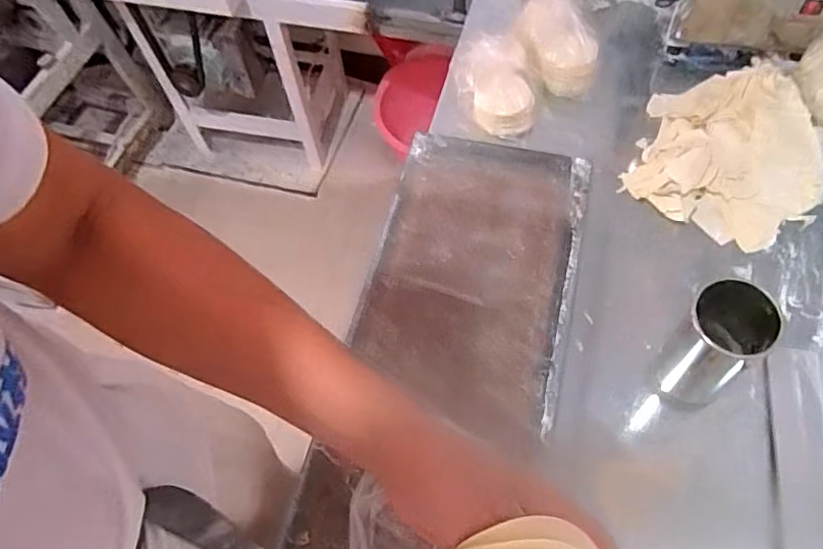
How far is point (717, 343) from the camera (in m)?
0.606
